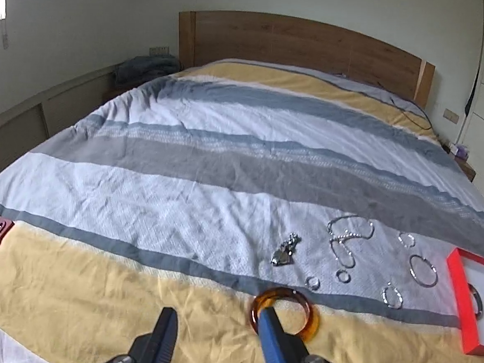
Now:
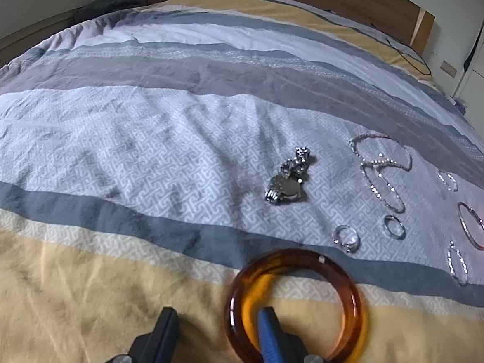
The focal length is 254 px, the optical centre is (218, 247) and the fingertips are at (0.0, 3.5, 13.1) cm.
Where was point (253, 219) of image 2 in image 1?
[264, 273]
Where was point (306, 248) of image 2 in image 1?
[289, 287]
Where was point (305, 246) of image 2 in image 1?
[288, 286]
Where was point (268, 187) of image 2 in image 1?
[273, 257]
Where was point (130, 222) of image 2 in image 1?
[206, 272]
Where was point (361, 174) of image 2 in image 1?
[328, 246]
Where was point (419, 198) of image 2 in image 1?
[371, 256]
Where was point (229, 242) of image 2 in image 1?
[252, 283]
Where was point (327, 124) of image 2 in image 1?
[314, 212]
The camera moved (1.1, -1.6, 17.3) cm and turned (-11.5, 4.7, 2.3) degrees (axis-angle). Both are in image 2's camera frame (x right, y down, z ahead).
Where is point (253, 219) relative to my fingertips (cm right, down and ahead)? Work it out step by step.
Match in image 1: (264, 273)
Lens distortion: small
With the camera's turn undone = (264, 273) rotated by (11.5, -4.7, -2.3) degrees = (243, 220)
Disparity in x = 243 - 253 = -10 px
Pixels from centre = 243 - 218 = 25 px
Depth = (focal length · move right - pixels from centre · move ahead) / disparity = (254 · 1.1 - 25 · 17.3) / (-10) = (279.4 - 432.5) / (-10) = -153.1 / (-10) = 15.3 cm
Right of the camera = (x - centre x) · depth / focal length = (253 - 218) · 15.3 / 254 = 2.1 cm
Down from the camera = (y - centre y) · depth / focal length = (219 - 247) · 15.3 / 254 = -1.7 cm
Offset = (right, down, depth) - fingertips = (2.1, -1.7, 15.3) - (0.0, 3.5, 13.1) = (2.1, -5.2, 2.2) cm
Would closing now pinch that exact spot? no
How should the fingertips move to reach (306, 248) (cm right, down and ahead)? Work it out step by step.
Match in image 1: (289, 287)
Lens distortion: small
With the camera's turn undone = (289, 287) rotated by (11.5, -4.7, -2.3) degrees = (267, 233)
Disparity in x = 267 - 306 = -39 px
Pixels from centre = 267 - 218 = 49 px
Depth = (focal length · move right - pixels from centre · move ahead) / disparity = (254 · 1.1 - 49 · 17.3) / (-39) = (279.4 - 847.7) / (-39) = -568.3 / (-39) = 14.6 cm
Right of the camera ≈ 5.3 cm
Down from the camera ≈ 0.1 cm
Offset = (right, down, depth) - fingertips = (5.3, 0.1, 14.6) - (0.0, 3.5, 13.1) = (5.3, -3.4, 1.5) cm
Would closing now pinch that exact spot? no
